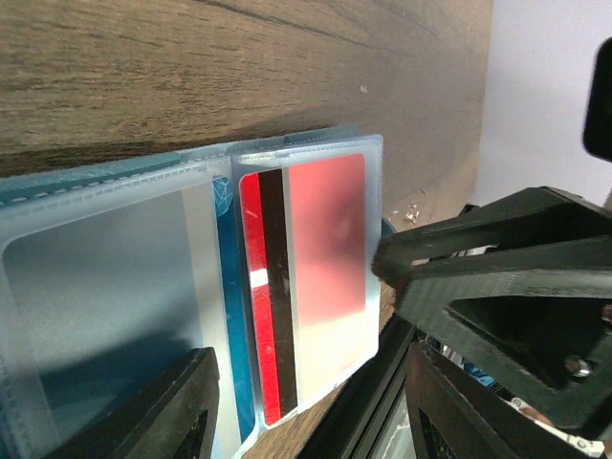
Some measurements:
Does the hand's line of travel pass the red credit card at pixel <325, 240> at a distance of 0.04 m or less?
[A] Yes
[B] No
[A] Yes
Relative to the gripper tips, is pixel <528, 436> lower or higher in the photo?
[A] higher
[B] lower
[B] lower
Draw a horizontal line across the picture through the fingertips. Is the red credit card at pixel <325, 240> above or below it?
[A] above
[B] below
[A] above
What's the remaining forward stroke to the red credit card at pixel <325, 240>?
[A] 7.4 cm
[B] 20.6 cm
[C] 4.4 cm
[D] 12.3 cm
[C] 4.4 cm
